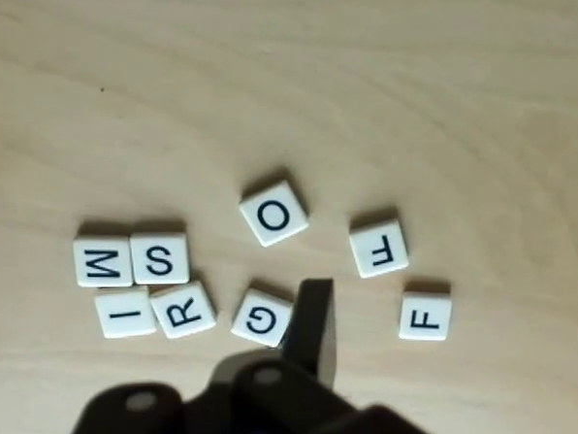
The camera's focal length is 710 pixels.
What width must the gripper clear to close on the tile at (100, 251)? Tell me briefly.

roughly 1.9cm

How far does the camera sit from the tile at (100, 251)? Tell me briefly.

Roughly 24.7cm.

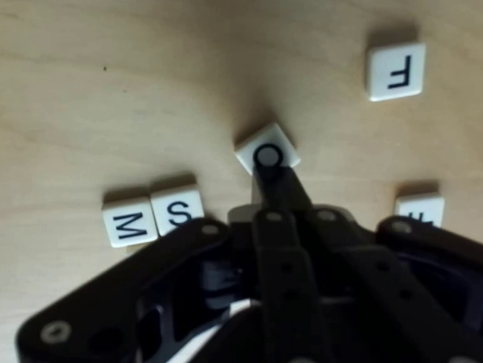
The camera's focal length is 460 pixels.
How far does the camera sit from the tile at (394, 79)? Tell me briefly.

Roughly 15.8cm.

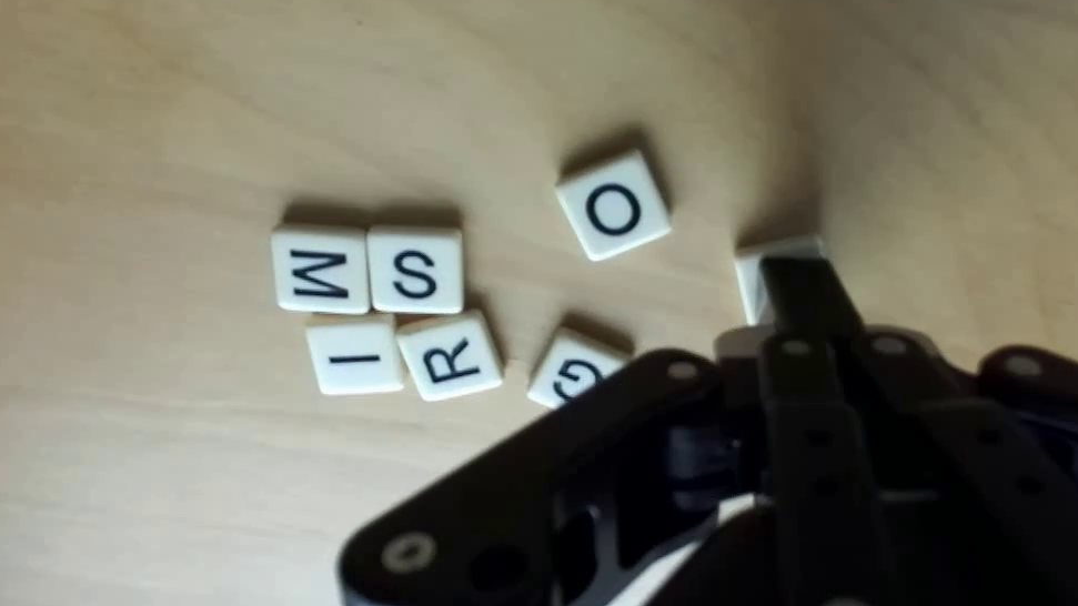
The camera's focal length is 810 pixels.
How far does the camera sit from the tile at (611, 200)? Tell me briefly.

Roughly 16.4cm.

